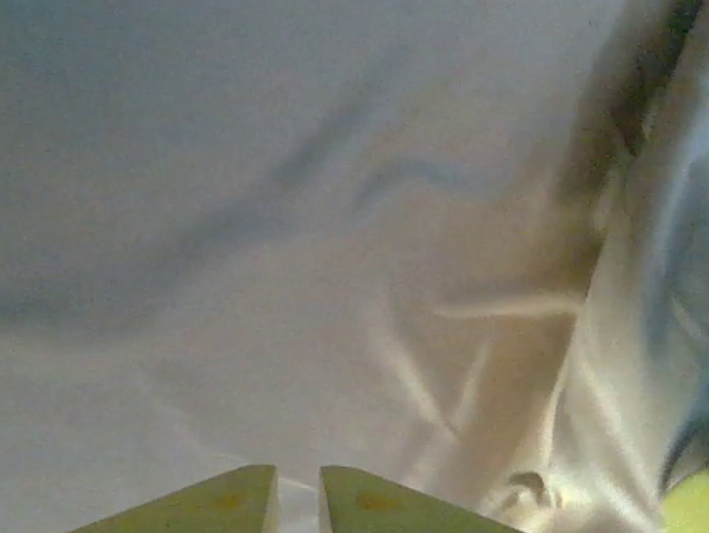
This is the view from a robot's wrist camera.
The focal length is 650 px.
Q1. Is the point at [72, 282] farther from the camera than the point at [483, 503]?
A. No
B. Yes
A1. A. No

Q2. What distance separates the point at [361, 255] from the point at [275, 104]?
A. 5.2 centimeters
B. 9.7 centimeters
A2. A. 5.2 centimeters

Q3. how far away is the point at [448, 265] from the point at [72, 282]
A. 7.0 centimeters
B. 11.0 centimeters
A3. B. 11.0 centimeters

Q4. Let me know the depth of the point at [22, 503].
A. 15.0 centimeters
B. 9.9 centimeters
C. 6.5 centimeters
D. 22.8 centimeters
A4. A. 15.0 centimeters

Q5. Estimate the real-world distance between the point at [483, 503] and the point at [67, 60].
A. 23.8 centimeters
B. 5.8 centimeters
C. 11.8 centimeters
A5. A. 23.8 centimeters

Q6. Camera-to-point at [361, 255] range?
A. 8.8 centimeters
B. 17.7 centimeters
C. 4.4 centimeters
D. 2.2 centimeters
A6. B. 17.7 centimeters

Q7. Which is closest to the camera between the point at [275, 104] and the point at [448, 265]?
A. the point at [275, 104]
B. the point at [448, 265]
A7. A. the point at [275, 104]

